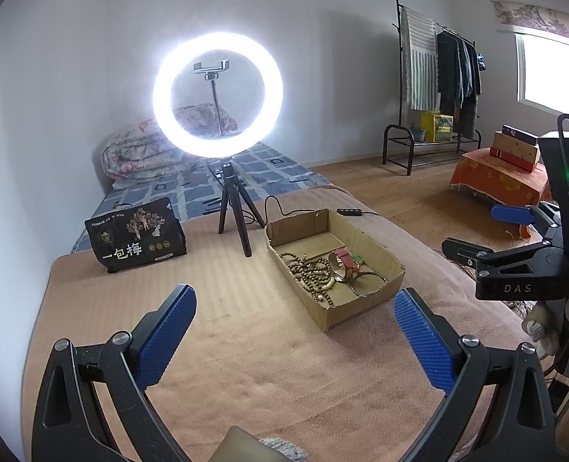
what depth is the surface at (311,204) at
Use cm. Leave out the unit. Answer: 71.1
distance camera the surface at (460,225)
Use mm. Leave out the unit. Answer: 1112
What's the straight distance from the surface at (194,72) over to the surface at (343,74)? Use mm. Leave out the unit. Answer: 1781
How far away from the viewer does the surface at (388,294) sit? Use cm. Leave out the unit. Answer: 37.3
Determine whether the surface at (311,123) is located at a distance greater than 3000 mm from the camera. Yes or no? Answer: No
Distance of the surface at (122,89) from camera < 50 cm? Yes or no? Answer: No
